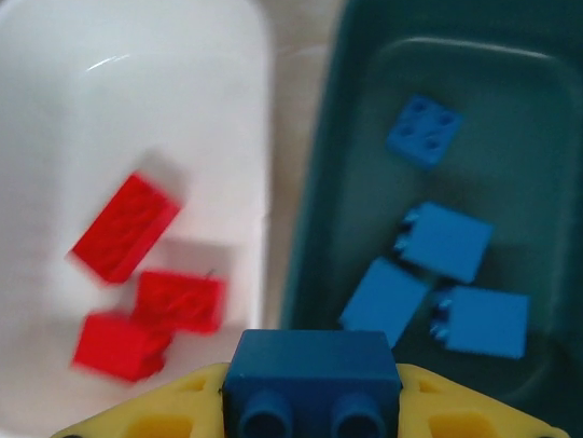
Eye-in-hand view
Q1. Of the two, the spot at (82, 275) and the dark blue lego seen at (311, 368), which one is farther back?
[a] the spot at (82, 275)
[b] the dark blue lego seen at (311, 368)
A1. a

